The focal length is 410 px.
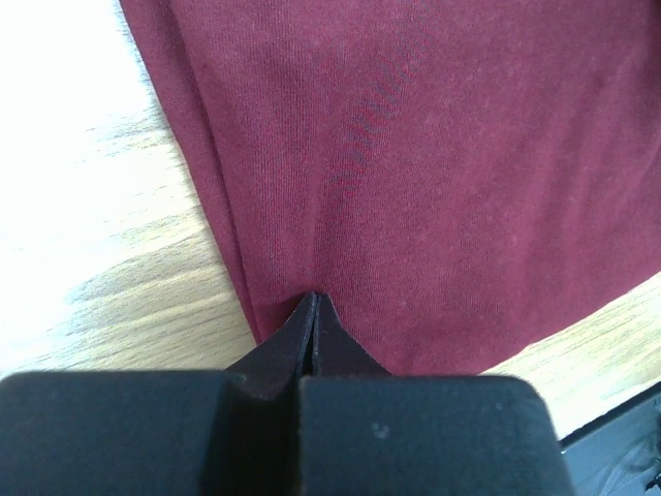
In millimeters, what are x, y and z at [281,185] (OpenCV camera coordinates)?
(-17, -22, 132)

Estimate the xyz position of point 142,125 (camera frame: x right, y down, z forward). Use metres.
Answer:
(-0.056, -0.037, 0.117)

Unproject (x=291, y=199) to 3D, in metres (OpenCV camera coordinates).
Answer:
(-0.014, -0.018, 0.136)

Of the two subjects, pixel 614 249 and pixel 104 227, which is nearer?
pixel 104 227

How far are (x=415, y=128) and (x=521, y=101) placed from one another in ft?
0.16

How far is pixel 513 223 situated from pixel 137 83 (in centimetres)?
15.6

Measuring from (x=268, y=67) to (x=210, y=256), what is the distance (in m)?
0.06

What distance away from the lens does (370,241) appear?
15.5 centimetres

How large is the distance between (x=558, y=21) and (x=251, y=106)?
12.7 cm

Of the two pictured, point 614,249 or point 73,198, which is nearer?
point 73,198

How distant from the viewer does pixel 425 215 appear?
163mm

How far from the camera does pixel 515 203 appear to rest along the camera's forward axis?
178 millimetres

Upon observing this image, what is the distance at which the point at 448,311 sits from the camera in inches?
7.23

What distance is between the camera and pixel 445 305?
182mm

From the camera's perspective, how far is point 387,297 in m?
0.17

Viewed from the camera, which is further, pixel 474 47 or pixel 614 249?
pixel 614 249

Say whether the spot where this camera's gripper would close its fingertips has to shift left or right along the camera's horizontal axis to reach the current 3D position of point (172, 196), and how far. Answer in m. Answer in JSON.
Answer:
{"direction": "left", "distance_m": 0.044}

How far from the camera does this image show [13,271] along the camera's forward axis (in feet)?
0.38

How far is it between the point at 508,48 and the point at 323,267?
0.11 meters

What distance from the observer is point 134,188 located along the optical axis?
0.396ft

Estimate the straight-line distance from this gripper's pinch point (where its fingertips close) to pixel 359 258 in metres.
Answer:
0.02

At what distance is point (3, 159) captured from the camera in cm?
10.7

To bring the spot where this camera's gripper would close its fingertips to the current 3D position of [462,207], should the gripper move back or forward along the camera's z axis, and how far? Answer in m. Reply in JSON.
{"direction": "forward", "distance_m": 0.020}

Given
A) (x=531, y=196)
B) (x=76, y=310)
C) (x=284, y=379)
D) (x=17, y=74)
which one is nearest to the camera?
(x=284, y=379)

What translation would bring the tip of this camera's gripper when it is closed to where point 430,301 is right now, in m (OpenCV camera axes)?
(0.049, 0.002, 0.029)

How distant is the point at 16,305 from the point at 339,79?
0.391ft

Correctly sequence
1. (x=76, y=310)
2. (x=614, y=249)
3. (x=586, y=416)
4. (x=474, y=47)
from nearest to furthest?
(x=76, y=310), (x=474, y=47), (x=614, y=249), (x=586, y=416)
